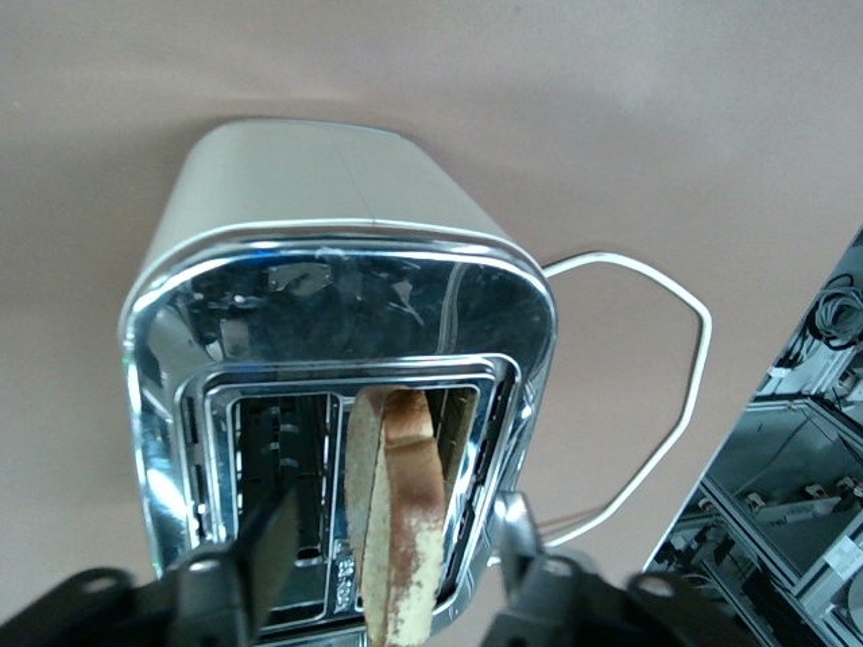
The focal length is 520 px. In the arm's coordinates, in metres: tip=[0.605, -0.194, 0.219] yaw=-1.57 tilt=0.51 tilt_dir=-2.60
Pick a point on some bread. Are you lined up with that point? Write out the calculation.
Bread: pixel (394, 479)
Spot straight below the gripper: (387, 472)
Offset right in the image ≈ 0.002 m
Offset up in the image ≈ -0.002 m
Image right, in the arm's axes = (cos(yaw), sin(yaw)) = (cos(-1.57), sin(-1.57)) = (0.001, -1.000)
Image up, in the arm's axes = (-sin(yaw), cos(yaw)) = (1.000, 0.001)
Move = offset right × image right + offset up × image up = 0.002 × (0.001, -1.000) + (-0.002) × (1.000, 0.001) = (-0.002, -0.002) m
Goal = tip + move = (0.605, -0.194) + (-0.002, -0.002) = (0.603, -0.196) m
Length of the move = √((-0.002)² + (-0.002)²) = 0.003 m
Lined up (within 0.02 m)? 0.003 < 0.02, so yes
